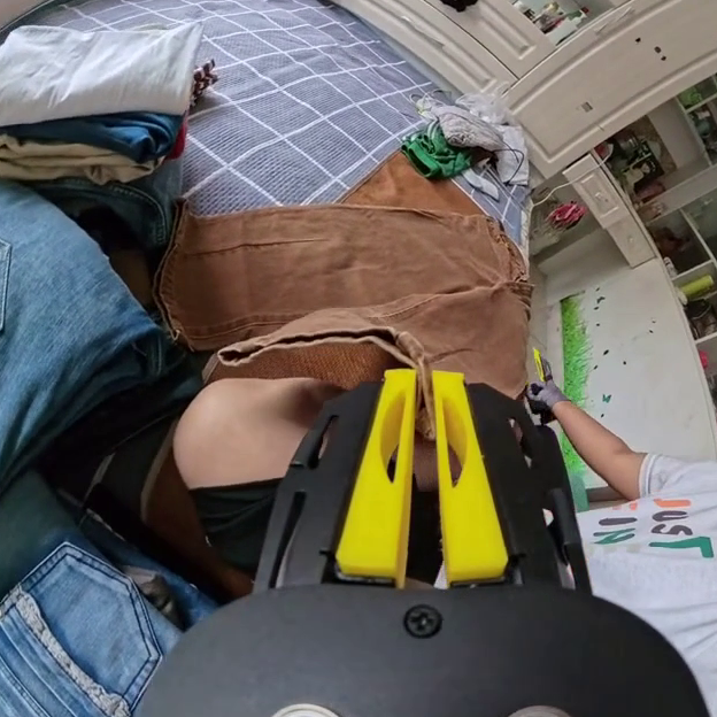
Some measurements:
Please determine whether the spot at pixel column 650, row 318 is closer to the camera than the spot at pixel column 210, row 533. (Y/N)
N
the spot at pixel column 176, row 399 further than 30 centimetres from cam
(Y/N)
Y
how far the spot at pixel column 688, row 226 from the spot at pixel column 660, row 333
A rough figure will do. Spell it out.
One hundred forty-five centimetres
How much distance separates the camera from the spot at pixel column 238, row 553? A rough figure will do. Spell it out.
Thirty-six centimetres
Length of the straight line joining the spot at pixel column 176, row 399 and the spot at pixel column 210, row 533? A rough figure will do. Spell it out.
Twenty-two centimetres
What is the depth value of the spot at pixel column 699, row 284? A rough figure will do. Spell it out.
One hundred fifty-five centimetres
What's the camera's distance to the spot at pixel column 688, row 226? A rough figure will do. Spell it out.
One hundred eighty-three centimetres
